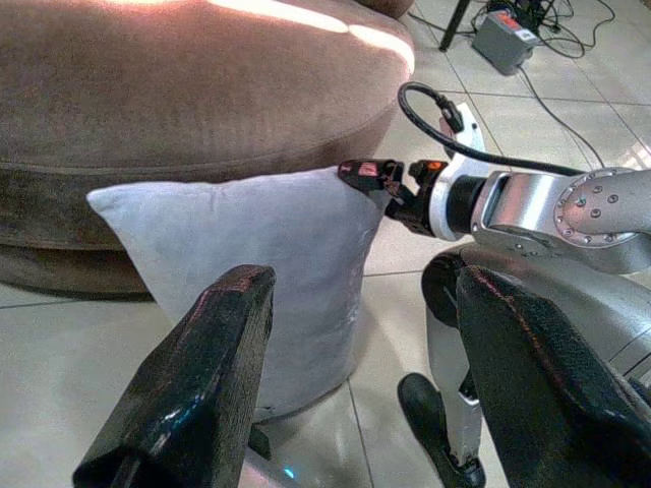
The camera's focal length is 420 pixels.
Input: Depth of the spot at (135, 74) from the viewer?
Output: about 36.6 cm
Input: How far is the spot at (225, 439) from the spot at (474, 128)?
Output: about 32.9 cm
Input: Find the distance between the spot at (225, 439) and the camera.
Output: about 6.7 cm
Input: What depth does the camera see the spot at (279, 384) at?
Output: about 51.4 cm
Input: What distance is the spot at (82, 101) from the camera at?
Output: about 35.1 cm
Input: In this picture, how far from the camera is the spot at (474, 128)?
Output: about 33.9 cm
